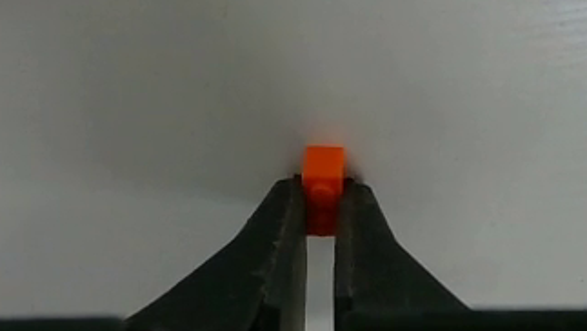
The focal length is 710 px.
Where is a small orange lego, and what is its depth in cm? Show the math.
Pixel: (324, 162)
Opposite edges: (323, 146), (323, 235)
Size in pixels = 235 - 146 = 89 px
Real size ≈ 1.9 cm
Depth = focal length * real size / size in pixels = 710 * 1.9 / 89 = 15.2 cm
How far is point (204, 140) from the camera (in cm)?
14.4
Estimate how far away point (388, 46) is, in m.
0.13
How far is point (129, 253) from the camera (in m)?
0.16
